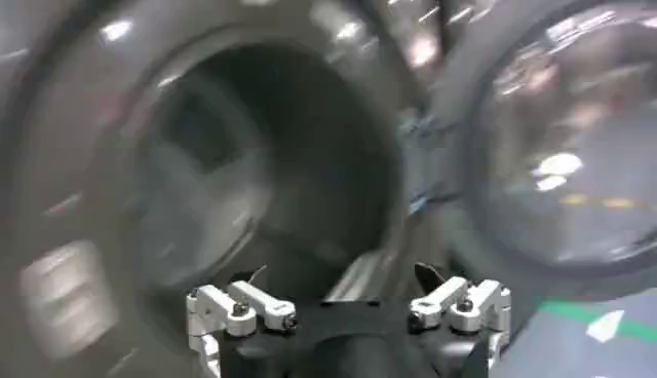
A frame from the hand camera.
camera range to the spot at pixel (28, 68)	23.3 cm
